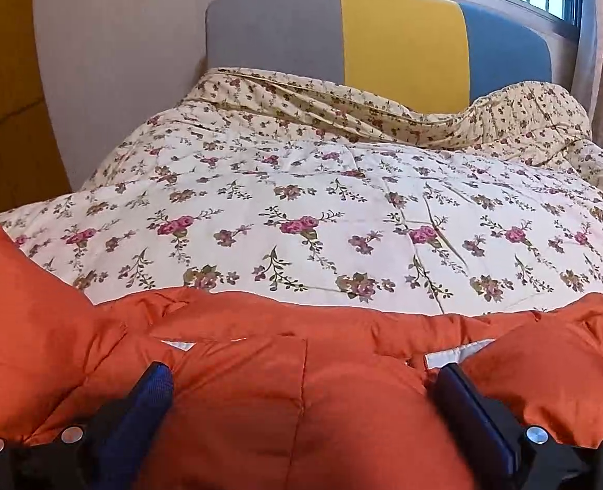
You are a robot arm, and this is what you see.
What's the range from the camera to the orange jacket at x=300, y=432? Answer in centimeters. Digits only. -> 8.9
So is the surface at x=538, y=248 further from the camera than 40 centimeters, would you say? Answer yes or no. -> No.
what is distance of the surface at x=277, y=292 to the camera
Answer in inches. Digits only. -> 7.8
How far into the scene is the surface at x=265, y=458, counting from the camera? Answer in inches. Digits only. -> 3.2
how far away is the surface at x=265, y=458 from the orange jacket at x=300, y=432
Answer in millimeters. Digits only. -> 14
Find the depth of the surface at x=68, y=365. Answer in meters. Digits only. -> 0.098
